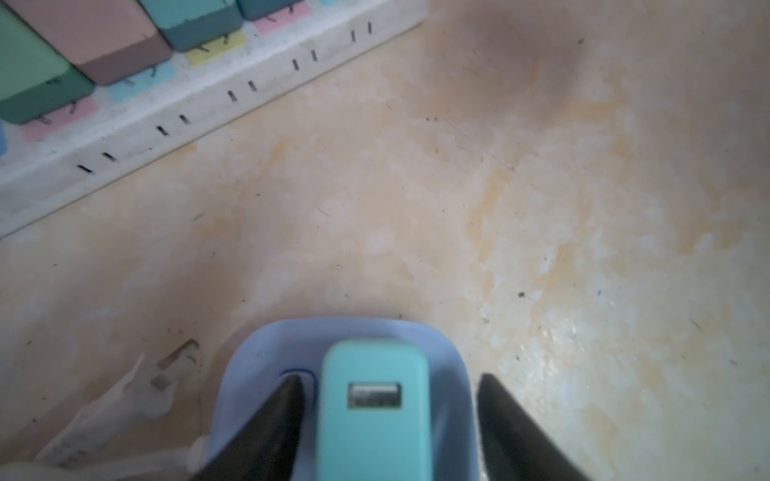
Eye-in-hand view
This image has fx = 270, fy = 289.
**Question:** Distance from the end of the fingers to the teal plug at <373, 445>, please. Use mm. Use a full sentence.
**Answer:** The straight-line distance between the gripper tips and the teal plug at <373, 445> is 37 millimetres.

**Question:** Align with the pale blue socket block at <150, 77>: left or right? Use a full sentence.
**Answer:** The side of the gripper that the pale blue socket block at <150, 77> is on is the left.

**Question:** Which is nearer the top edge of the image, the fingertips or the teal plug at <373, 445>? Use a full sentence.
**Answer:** The fingertips are closer to the top edge than the teal plug at <373, 445>.

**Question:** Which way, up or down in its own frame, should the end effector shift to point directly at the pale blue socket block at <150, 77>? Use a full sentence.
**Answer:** To aim directly at the pale blue socket block at <150, 77>, the end effector must shift, in its own frame, up.

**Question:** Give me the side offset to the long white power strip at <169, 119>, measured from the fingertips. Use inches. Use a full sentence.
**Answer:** Relative to the jaws, the side-to-side position of the long white power strip at <169, 119> is 4.8 inches to the left.

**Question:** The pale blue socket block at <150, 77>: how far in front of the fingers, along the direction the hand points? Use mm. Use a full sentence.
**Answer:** In the gripper's forward direction, the gap from the tips to the pale blue socket block at <150, 77> measures 104 millimetres.

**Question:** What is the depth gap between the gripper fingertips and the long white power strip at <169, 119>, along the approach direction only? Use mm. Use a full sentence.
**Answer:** Only counting the approach direction, the long white power strip at <169, 119> is forward of the fingertip plane by 100 millimetres.

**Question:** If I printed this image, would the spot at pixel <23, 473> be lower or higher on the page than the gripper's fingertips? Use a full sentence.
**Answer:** The spot at pixel <23, 473> is lower in the image.

